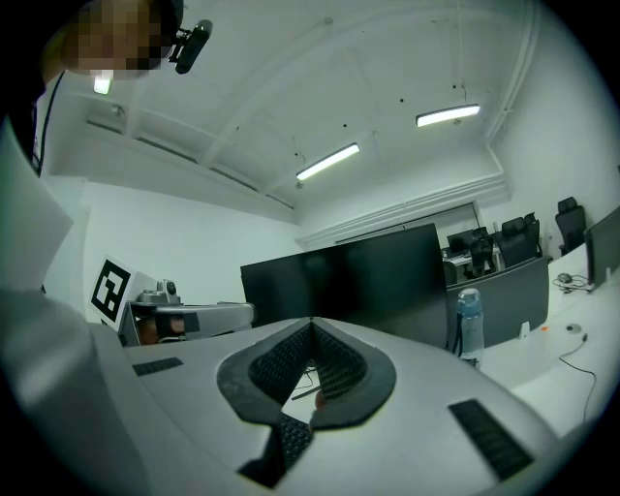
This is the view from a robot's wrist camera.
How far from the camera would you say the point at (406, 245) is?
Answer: about 0.34 metres
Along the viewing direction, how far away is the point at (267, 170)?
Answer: about 2.95 metres
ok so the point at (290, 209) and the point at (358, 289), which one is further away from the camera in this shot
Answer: the point at (290, 209)
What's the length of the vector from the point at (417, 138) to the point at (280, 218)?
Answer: about 3.70 metres
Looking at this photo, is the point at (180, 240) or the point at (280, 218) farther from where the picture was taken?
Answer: the point at (280, 218)
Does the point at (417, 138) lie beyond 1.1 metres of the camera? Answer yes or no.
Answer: yes
